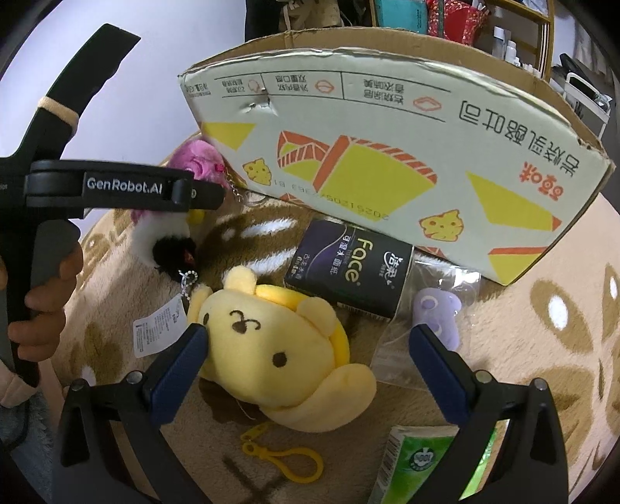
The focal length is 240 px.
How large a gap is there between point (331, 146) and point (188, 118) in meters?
1.114

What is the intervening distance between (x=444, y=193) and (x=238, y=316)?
0.367 ft

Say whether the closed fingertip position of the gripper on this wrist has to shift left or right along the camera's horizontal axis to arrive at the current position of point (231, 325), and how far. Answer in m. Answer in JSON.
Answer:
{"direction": "left", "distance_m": 0.036}

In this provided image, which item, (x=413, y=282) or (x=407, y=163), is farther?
(x=413, y=282)

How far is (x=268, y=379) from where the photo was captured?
0.089 metres

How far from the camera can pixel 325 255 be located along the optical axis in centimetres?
13.2

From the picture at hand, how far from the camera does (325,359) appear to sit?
0.314 ft

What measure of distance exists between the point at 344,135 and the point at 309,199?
66 mm

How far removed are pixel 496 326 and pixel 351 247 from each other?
0.107 meters

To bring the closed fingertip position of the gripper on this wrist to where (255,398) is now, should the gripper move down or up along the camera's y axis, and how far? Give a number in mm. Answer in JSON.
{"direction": "down", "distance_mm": 25}

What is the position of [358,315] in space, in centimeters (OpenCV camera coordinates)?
(2.9, 3.4, 13.5)

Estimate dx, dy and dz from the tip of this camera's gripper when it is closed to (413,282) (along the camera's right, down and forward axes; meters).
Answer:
(0.062, -0.022, 0.005)

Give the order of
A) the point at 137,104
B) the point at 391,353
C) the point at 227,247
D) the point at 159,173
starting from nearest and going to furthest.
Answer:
1. the point at 159,173
2. the point at 391,353
3. the point at 227,247
4. the point at 137,104

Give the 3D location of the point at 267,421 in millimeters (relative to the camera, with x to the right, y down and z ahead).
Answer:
(-23, 91, 109)

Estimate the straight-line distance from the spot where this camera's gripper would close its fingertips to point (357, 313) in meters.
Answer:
0.028

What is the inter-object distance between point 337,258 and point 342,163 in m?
0.051

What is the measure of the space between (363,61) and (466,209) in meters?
0.081

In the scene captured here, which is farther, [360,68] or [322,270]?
[322,270]

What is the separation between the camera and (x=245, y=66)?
0.085 meters

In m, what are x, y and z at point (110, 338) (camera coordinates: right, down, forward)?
(-0.176, 0.071, 0.149)

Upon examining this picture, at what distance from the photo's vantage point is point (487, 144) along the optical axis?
0.064m

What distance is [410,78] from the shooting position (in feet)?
0.199

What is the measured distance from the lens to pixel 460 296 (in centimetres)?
12.1

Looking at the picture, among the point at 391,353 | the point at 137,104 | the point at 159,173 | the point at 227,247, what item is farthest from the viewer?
the point at 137,104

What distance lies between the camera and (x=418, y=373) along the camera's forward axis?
10.8cm

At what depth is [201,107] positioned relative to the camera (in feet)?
0.428

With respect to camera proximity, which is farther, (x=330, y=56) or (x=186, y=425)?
(x=186, y=425)
